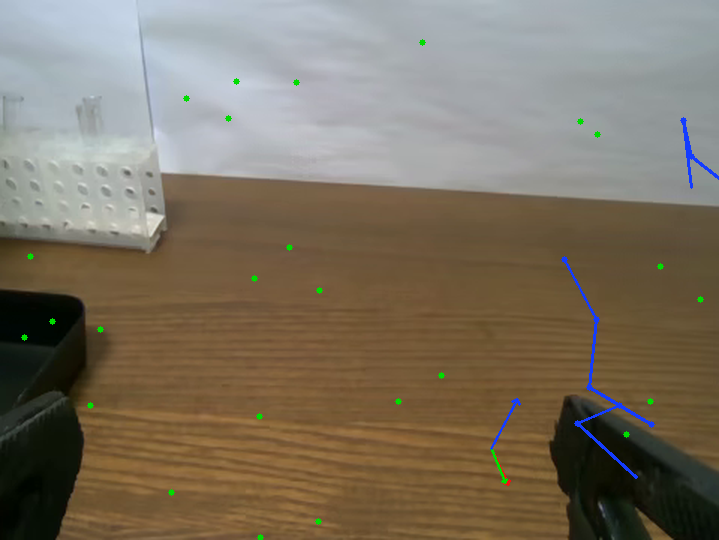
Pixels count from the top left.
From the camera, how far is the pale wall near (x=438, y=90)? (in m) Approx. 0.571 m
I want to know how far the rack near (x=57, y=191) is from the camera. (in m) Approx. 0.418 m
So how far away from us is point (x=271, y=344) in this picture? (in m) Approx. 0.361 m
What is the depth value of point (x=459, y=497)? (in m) Approx. 0.273 m
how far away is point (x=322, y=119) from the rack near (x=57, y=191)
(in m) Approx. 0.300 m
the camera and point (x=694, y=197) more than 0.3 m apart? Yep
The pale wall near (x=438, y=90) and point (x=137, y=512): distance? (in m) Approx. 0.508 m
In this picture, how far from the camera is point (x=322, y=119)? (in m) Approx. 0.581 m
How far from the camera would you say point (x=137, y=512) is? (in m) Approx. 0.240 m
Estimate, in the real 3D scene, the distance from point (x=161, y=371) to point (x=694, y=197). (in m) Approx. 0.674 m
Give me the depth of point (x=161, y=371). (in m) Approx. 0.324 m
